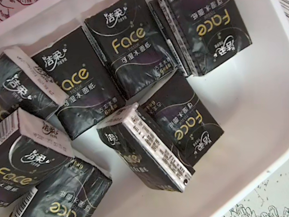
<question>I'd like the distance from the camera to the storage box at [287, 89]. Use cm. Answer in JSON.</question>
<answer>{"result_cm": 21.3}</answer>
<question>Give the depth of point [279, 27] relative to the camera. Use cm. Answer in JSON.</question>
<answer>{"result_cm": 19.3}</answer>
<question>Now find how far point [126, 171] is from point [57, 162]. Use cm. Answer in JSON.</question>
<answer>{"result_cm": 6.6}</answer>
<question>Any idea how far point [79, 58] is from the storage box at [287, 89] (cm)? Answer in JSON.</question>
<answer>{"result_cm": 15.2}</answer>
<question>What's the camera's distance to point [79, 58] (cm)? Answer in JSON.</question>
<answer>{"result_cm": 20.0}</answer>
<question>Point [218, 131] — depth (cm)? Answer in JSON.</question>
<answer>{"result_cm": 23.4}</answer>
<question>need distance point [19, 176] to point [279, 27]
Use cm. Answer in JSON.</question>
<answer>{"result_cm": 19.2}</answer>
